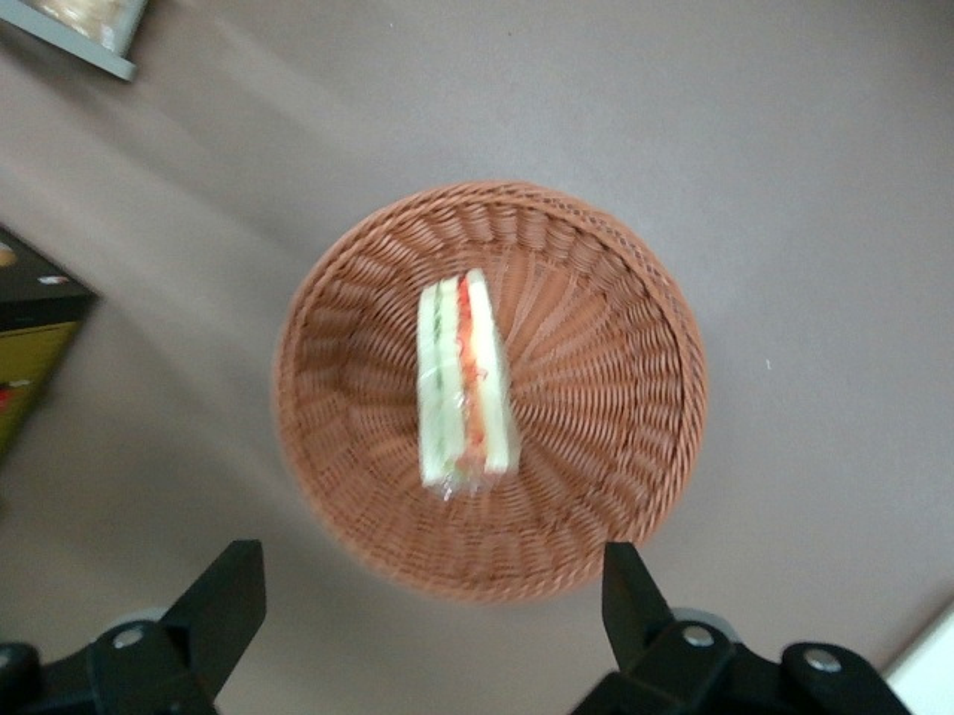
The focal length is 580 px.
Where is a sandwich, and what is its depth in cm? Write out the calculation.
Pixel: (467, 382)
Endpoints: (416, 386), (506, 380)
Size in the image = √((506 − 416)² + (386 − 380)²) = 90 px
Physical size ≈ 5.7 cm
Distance = focal length × physical size ÷ size in the image = 580 × 5.7 ÷ 90 = 36.7 cm
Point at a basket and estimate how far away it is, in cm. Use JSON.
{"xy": [643, 446], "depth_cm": 41.6}
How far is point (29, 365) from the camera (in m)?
0.41
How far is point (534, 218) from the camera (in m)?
0.38
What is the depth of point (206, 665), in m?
0.12
